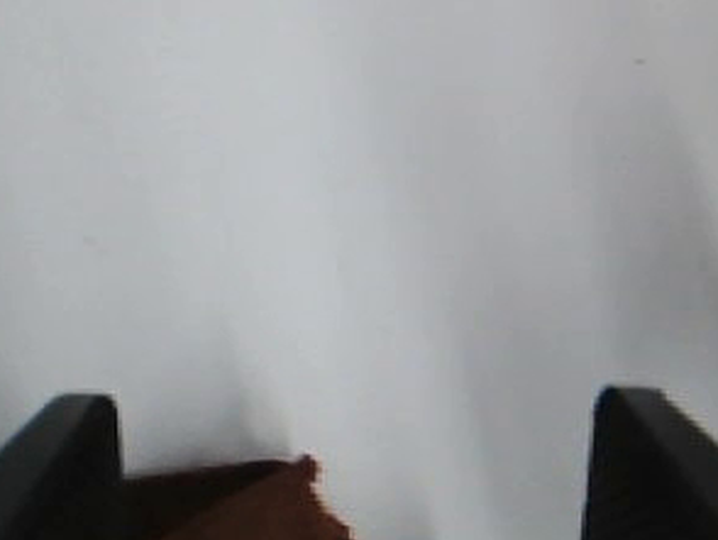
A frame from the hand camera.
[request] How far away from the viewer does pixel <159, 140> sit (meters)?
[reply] 0.352 m
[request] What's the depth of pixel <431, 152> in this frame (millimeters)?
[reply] 398 mm
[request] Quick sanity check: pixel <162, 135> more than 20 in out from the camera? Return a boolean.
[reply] False
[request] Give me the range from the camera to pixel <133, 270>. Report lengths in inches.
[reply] 13.5 in
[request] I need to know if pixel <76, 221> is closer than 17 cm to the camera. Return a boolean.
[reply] False
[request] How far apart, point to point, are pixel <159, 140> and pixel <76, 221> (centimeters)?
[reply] 3.5 cm
